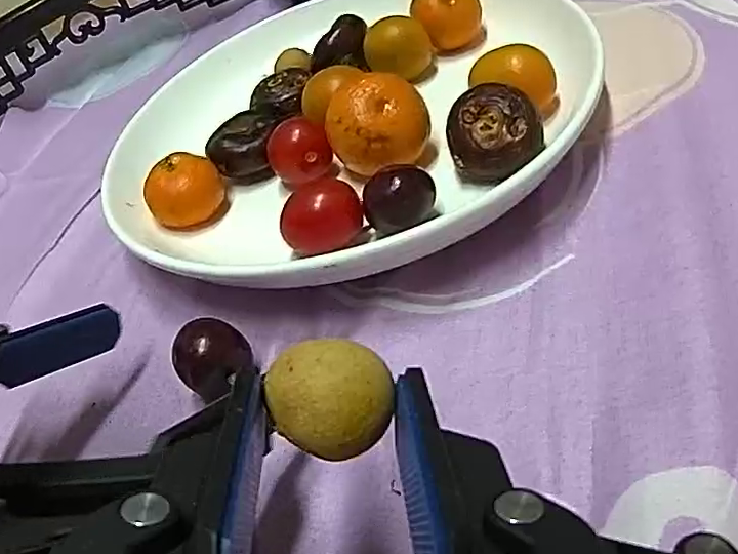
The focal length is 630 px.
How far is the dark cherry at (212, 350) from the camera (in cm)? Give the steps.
Real size ≈ 2.7 cm
Endpoints: (180, 380), (237, 329)
Size in the image = √((237 - 180)² + (380 - 329)²) = 76 px
Depth = focal length × real size / size in the image = 630 × 2.7 / 76 = 22.4 cm
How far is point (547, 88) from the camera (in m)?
0.26
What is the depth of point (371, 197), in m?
0.23
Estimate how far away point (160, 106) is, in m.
0.37
